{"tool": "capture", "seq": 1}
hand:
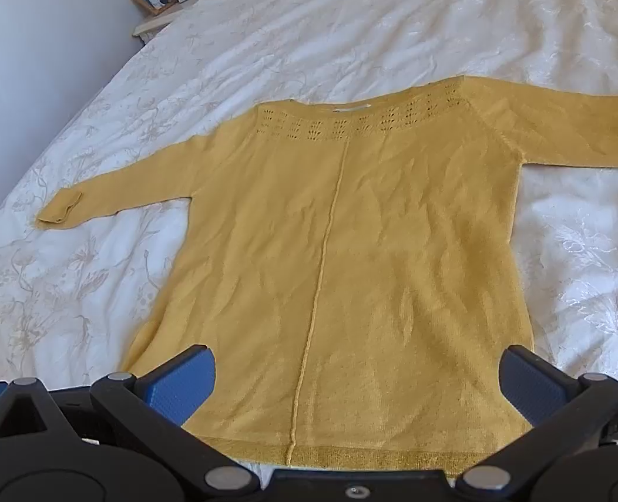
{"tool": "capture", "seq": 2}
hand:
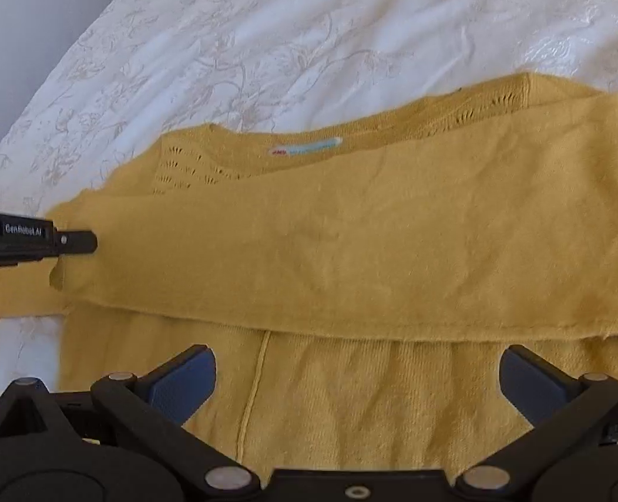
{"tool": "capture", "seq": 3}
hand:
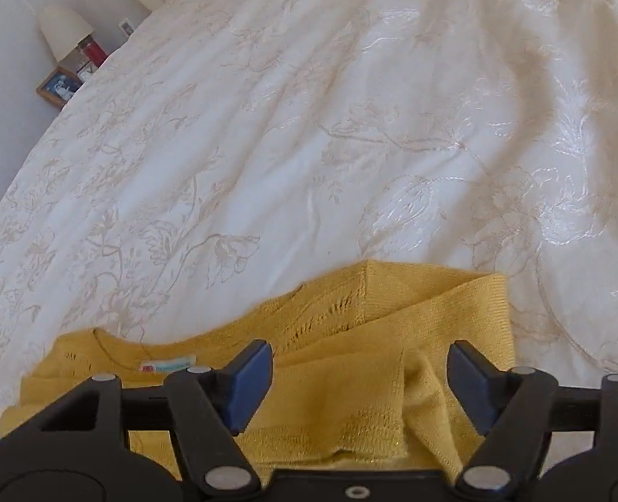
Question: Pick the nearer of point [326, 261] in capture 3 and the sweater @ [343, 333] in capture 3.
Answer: the sweater @ [343, 333] in capture 3

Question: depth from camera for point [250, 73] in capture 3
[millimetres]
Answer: 527 mm

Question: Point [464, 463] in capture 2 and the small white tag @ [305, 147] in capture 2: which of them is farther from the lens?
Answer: the small white tag @ [305, 147] in capture 2

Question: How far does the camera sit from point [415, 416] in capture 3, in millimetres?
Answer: 178 mm

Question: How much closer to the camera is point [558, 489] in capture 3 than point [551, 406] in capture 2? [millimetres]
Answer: 42 mm

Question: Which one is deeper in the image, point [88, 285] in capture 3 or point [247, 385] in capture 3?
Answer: point [88, 285] in capture 3

